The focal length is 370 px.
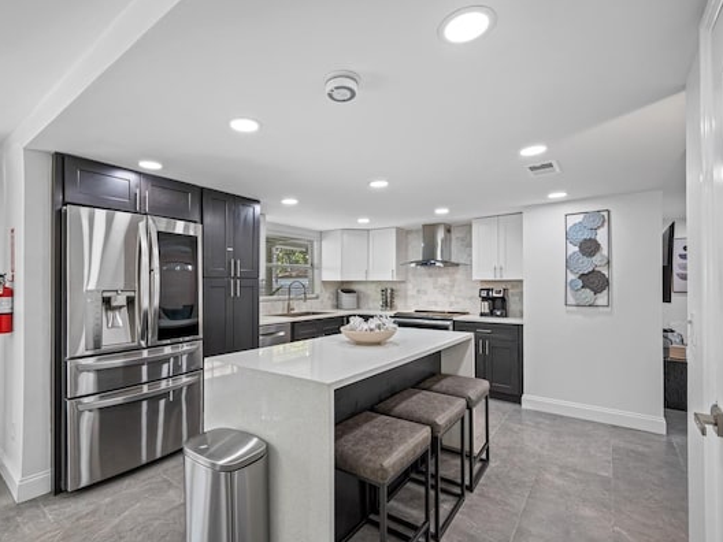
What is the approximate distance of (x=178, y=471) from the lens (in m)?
2.61

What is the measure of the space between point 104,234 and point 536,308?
4.08 m

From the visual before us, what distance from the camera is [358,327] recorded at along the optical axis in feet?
7.66

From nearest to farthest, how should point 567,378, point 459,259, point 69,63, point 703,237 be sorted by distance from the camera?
point 703,237 → point 69,63 → point 567,378 → point 459,259

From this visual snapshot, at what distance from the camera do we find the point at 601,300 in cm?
381

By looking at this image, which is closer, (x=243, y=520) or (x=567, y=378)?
(x=243, y=520)

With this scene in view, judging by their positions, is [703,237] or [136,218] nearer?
[703,237]

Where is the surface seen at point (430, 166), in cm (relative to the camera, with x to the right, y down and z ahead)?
(49, -76, 277)

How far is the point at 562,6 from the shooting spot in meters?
1.18

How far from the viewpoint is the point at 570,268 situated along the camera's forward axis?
13.0 feet

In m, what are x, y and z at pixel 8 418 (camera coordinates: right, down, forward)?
(-2.51, 1.05, 2.43)

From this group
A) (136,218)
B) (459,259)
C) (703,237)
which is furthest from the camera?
(459,259)

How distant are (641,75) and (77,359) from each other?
11.1ft

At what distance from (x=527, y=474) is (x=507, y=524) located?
0.68m

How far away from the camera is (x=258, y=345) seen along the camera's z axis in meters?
3.67

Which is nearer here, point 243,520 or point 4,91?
point 243,520

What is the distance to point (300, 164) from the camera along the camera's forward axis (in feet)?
8.75

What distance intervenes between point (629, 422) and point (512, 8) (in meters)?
3.91

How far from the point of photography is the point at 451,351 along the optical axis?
2969 mm

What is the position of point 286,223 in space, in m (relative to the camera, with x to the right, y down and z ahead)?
(-1.09, -0.67, 5.26)

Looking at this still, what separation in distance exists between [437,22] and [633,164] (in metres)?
2.36

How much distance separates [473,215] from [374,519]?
12.1 ft

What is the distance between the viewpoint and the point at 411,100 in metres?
1.75
